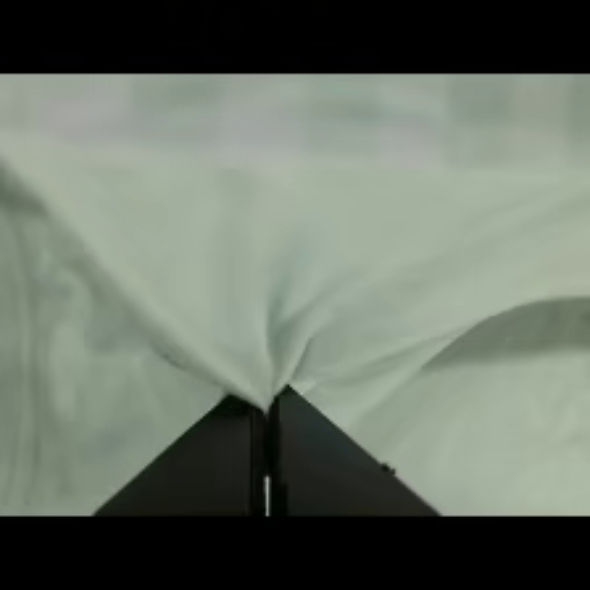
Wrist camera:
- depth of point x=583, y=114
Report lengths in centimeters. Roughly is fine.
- About 35cm
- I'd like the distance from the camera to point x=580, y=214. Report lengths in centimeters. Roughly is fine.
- About 36cm
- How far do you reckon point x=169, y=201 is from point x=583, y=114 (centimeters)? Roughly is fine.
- About 23cm
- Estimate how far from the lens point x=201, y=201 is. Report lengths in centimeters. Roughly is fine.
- About 27cm
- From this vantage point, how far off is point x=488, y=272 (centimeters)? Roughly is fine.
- About 34cm
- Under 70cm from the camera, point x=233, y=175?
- Yep
